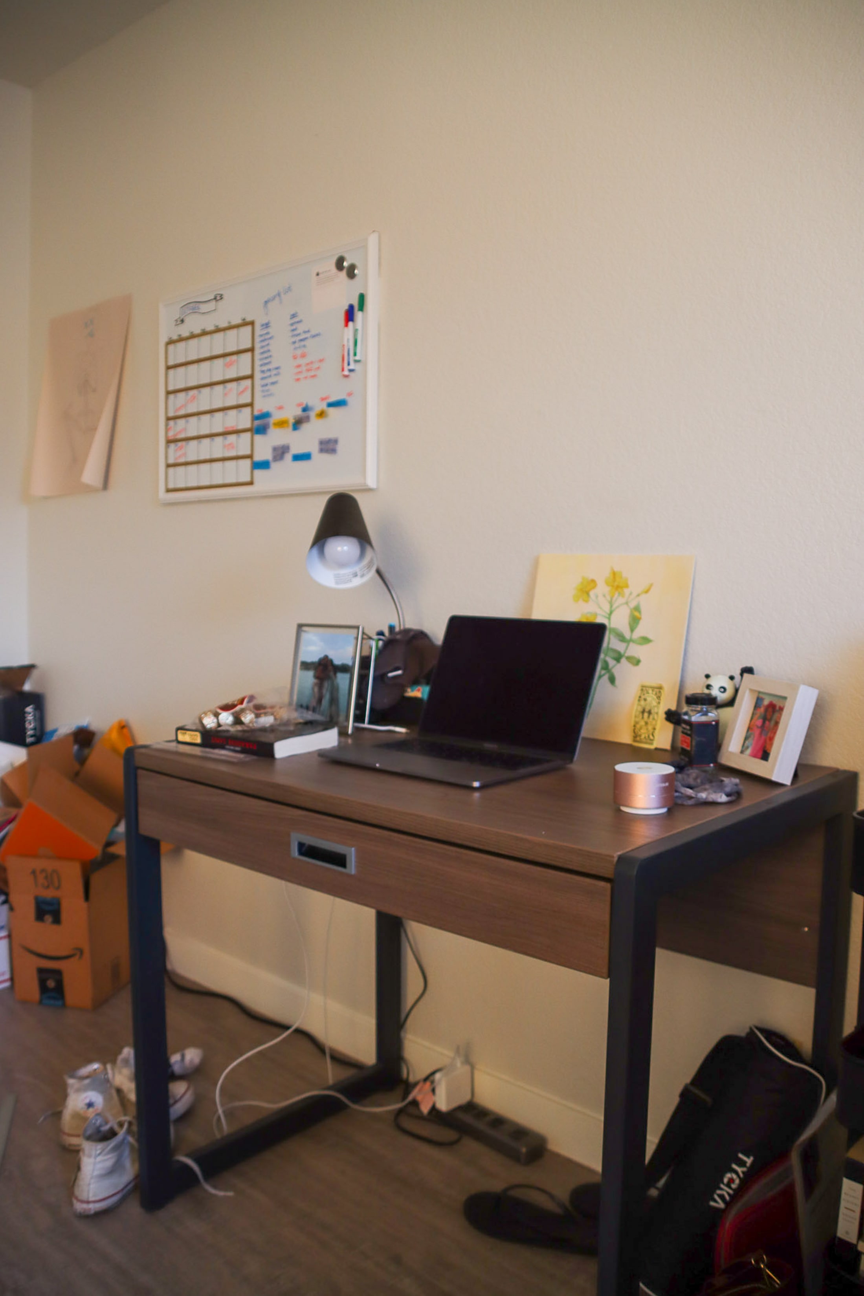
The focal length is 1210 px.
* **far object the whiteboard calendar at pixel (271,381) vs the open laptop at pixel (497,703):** The whiteboard calendar.
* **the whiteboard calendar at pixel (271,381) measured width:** 0.62m.
